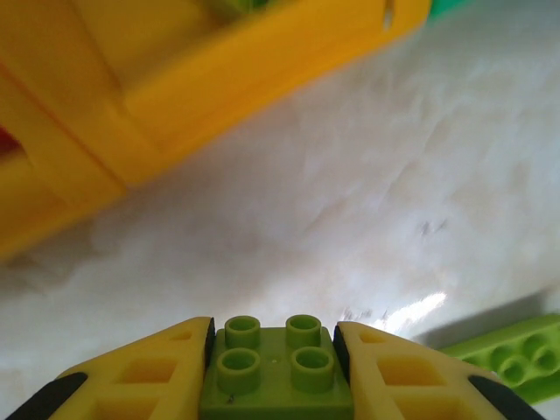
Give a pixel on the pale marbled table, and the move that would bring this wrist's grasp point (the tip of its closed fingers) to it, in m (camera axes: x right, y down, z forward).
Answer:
[368,219], offset (0.041, -0.031, 0.059)

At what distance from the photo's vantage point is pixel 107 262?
144 mm

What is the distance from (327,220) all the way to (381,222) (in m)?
0.02

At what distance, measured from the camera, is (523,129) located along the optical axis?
0.515ft

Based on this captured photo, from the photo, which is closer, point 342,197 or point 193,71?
point 193,71

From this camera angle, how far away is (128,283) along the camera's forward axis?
145mm

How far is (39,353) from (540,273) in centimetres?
22.6

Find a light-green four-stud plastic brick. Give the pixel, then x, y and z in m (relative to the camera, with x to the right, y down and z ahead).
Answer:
(276, 376), at (0.001, 0.037, 0.077)

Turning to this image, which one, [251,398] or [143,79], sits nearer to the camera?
[251,398]

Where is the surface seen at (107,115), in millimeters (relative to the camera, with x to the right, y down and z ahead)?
(-45, -27, 93)

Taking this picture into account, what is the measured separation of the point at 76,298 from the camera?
0.470 ft

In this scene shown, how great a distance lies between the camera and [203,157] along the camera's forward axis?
0.15 meters

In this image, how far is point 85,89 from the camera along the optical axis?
88mm

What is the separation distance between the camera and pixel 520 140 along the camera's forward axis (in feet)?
0.52

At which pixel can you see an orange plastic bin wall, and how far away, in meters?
(219, 79), 0.104 meters

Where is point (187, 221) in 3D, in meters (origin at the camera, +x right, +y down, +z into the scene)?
(-0.037, 0.004, 0.146)

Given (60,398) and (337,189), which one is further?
(337,189)

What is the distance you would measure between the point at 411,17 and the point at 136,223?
0.425 ft

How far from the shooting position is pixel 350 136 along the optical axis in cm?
15.0

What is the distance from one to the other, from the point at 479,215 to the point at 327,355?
11.8 centimetres
